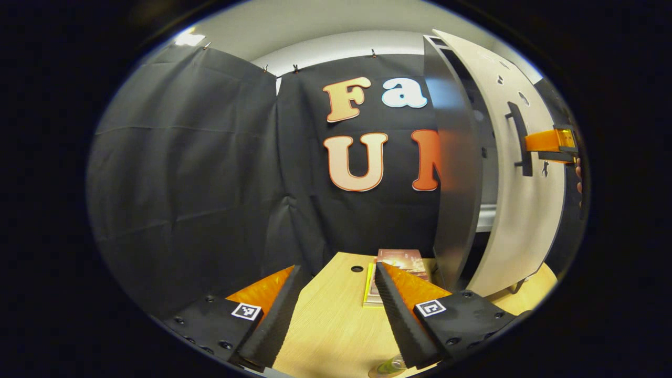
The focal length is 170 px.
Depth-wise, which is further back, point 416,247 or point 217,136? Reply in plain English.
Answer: My answer is point 416,247.
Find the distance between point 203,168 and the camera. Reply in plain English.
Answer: Estimated at 494mm.
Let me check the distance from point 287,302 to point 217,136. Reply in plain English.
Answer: approx 722mm
